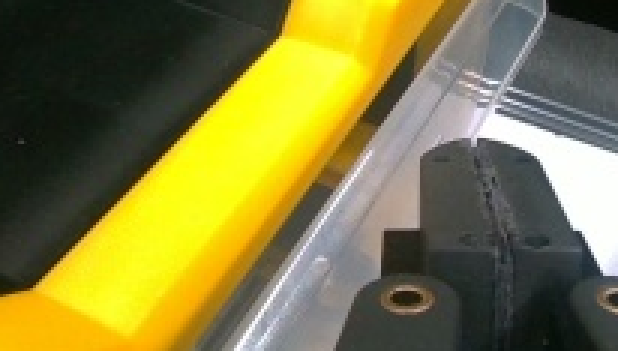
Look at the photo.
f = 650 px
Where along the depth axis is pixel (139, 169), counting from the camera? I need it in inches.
3.4

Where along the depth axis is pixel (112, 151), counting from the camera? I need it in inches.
3.5

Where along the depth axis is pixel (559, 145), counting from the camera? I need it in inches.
19.0

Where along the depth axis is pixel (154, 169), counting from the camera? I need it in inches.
3.4

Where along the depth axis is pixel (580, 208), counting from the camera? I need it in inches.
17.5

